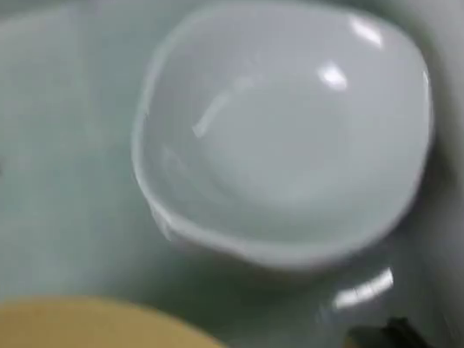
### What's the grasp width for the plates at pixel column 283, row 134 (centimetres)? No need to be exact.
12 centimetres

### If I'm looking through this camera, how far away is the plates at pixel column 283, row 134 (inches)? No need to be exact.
14 inches

